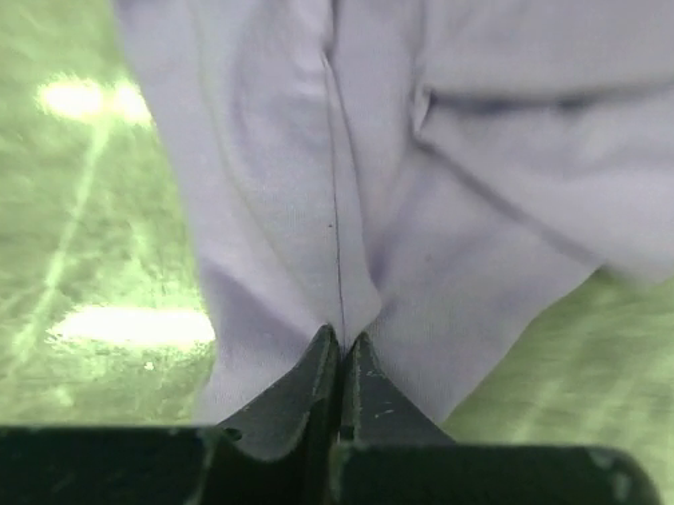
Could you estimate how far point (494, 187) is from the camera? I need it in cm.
20.3 centimeters
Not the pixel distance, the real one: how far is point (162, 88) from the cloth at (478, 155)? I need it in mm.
120 millimeters
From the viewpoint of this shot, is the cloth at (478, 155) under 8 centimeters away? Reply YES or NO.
NO
